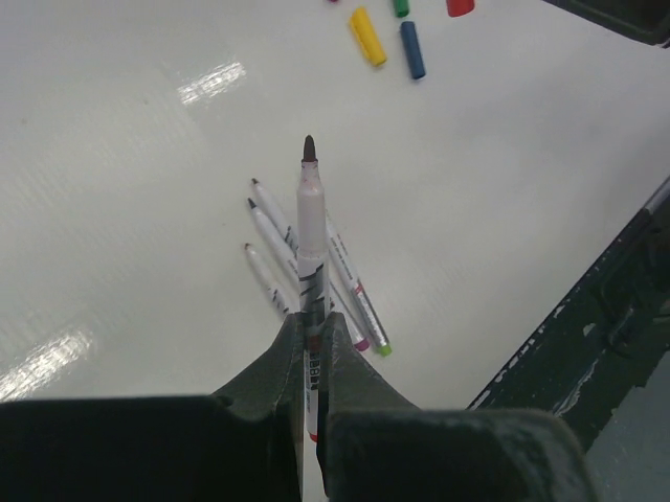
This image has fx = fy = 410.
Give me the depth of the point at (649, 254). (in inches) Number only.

16

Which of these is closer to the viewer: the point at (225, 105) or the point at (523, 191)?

point at (225, 105)

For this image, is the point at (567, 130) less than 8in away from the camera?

no

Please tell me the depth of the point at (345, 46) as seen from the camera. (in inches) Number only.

12

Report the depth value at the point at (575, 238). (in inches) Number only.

15

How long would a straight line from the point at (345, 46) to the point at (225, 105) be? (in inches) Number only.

4

